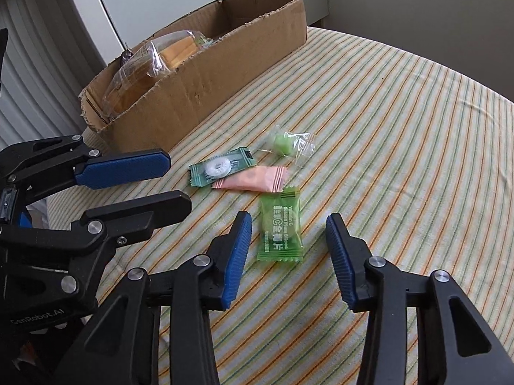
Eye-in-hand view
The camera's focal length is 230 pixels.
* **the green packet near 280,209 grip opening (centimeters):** 2.2
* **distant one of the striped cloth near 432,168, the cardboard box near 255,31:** cardboard box
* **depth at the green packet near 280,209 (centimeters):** 13.1
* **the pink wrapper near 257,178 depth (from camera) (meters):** 0.145
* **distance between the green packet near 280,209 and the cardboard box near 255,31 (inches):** 6.1
